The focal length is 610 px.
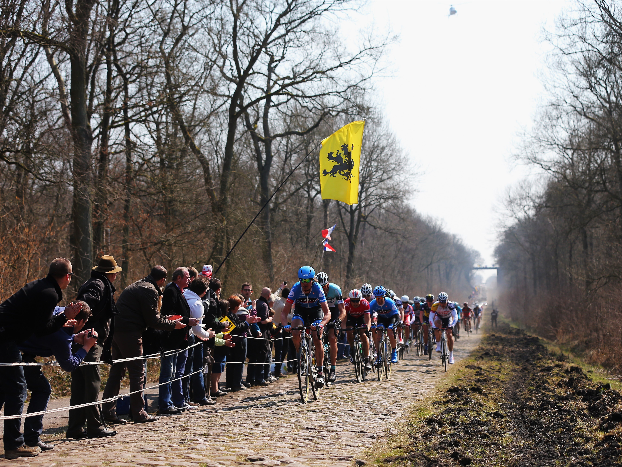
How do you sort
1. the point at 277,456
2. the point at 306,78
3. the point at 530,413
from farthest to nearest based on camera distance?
the point at 306,78, the point at 530,413, the point at 277,456

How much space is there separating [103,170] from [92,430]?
42.9 feet

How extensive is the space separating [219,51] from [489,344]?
62.5ft

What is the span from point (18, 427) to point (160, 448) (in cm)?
142

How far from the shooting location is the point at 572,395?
11833 mm

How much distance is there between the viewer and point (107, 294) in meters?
7.40

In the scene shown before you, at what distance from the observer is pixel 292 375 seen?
15.5m

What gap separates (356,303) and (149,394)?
5.01 m

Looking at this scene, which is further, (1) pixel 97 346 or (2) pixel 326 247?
(2) pixel 326 247

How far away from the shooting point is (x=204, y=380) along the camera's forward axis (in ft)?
36.4

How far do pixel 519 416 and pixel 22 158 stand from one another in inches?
496

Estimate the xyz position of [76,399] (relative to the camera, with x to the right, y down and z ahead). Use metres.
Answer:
(-2.85, 2.01, 7.44)

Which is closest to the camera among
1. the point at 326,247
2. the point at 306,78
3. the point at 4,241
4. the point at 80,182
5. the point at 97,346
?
the point at 97,346

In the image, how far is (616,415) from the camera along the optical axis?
8887mm

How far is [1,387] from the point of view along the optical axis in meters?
6.14

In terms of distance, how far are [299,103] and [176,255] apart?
8.93 metres

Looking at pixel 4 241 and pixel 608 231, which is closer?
pixel 4 241

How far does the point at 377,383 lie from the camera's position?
1362cm

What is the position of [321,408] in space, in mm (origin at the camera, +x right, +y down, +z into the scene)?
(170, 2791, 9717)

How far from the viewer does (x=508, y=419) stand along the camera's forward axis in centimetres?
950

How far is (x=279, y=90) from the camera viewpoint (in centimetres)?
2670

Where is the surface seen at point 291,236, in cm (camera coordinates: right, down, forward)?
(-144, 23, 4483)
